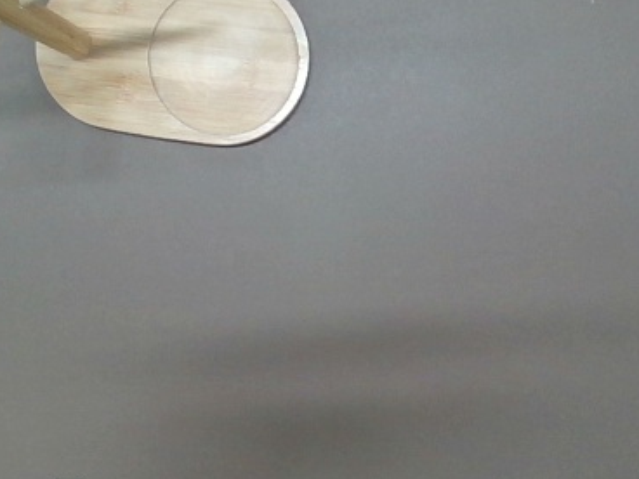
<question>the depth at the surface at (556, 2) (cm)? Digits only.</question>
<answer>53.0</answer>
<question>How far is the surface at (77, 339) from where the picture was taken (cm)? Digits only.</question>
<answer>56.6</answer>
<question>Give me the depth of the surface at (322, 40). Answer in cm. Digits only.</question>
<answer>54.0</answer>
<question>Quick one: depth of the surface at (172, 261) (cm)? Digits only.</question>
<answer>55.8</answer>
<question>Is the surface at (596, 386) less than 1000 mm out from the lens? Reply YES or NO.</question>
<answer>YES.</answer>
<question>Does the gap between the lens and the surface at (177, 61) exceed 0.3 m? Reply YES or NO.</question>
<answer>YES.</answer>
